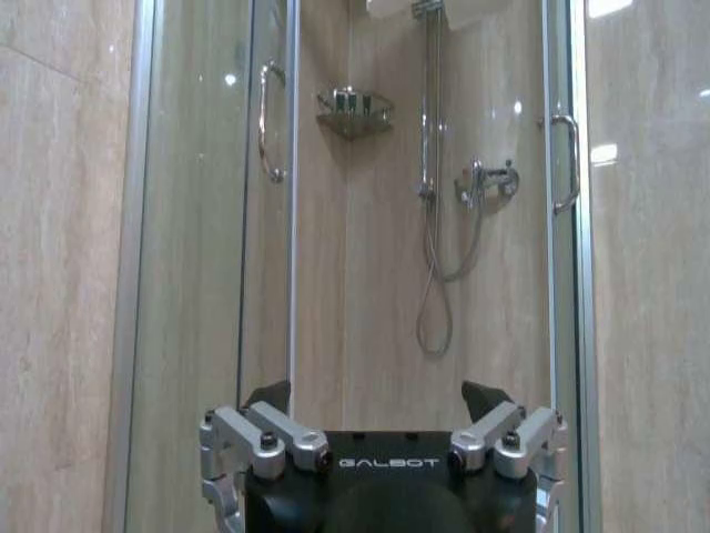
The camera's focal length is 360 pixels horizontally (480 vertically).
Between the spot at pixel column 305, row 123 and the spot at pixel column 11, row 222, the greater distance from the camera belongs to the spot at pixel column 305, row 123.
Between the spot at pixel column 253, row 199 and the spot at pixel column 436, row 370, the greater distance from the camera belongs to the spot at pixel column 436, row 370.
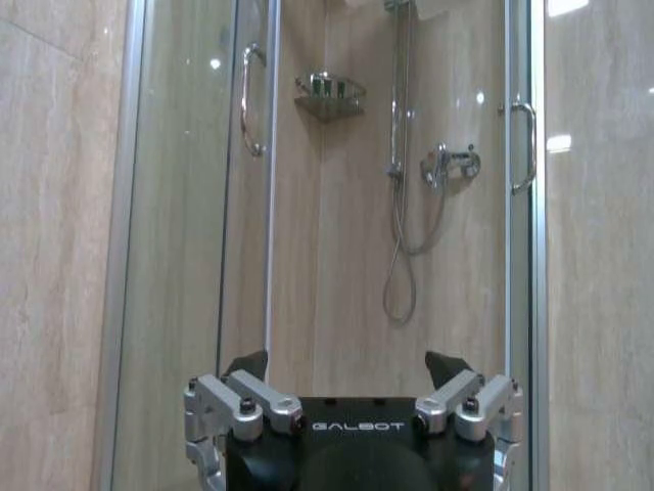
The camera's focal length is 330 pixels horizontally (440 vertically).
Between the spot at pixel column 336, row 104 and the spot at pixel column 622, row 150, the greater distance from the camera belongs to the spot at pixel column 336, row 104.
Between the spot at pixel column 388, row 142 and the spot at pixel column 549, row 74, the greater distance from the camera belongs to the spot at pixel column 388, row 142.
